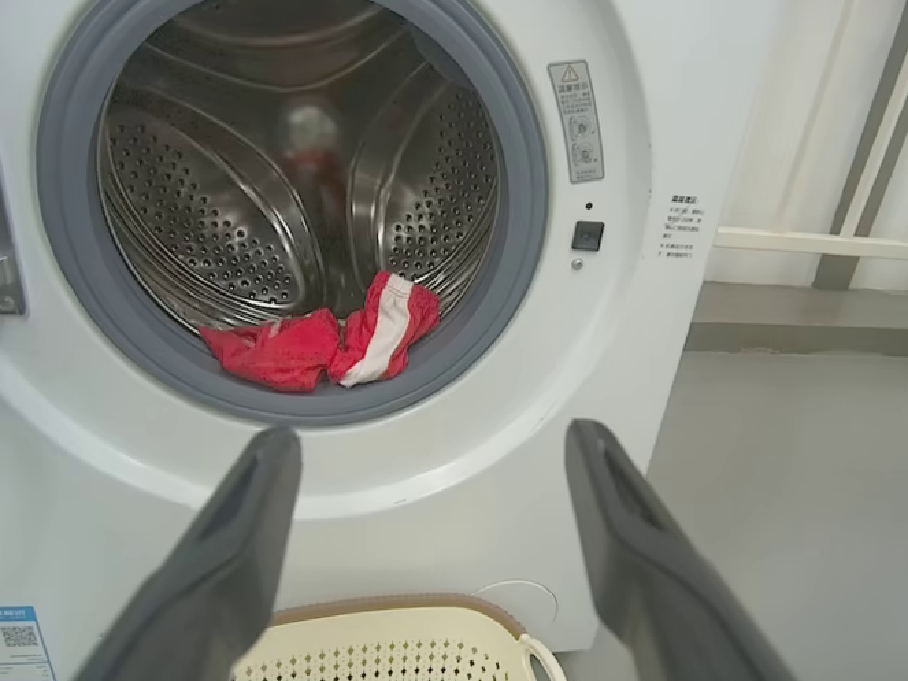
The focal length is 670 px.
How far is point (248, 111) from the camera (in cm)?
73.4
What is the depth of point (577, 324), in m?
0.522
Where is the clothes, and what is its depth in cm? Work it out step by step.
Pixel: (323, 341)
Opposite edges: (222, 365), (339, 345)
Span in pixels = sqrt((339 - 222)**2 + (365 - 345)**2) = 119 px
Actual span ~ 9.2 cm
Depth = focal length * actual span / span in pixels = 670 * 9.2 / 119 = 51.8 cm
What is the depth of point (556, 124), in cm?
44.7
